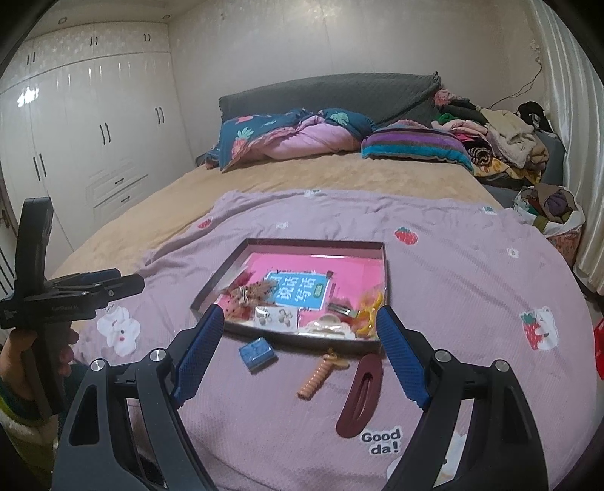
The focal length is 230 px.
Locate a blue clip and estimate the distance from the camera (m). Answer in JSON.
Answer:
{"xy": [258, 353], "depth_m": 0.285}

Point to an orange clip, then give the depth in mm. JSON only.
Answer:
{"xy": [319, 375], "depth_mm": 259}

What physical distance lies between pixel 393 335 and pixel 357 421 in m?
0.18

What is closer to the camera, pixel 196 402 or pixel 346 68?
pixel 196 402

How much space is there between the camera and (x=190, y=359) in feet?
0.27

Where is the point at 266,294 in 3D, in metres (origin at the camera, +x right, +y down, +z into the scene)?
(-0.055, 0.076, 0.377)

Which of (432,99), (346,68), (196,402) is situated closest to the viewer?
(196,402)

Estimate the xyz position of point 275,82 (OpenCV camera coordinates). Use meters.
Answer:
(-0.250, -1.703, 1.942)

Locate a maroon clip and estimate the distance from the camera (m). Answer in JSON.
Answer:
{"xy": [359, 396], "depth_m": 0.224}

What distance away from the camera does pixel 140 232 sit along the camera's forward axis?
79.6cm

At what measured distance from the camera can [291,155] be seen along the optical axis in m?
1.33

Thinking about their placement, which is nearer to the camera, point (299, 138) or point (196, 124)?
point (299, 138)

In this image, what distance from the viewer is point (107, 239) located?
82.0cm

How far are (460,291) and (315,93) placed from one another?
2087 millimetres

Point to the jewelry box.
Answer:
(381, 346)

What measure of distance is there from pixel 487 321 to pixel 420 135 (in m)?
1.10

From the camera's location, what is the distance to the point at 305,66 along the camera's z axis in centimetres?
177.2

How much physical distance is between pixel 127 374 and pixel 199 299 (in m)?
0.34

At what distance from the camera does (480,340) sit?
243mm

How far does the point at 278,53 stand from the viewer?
173.9 cm

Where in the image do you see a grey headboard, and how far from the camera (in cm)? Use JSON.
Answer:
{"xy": [328, 90], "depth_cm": 173.8}

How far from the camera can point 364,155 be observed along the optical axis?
3.779ft

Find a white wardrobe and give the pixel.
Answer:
(87, 125)
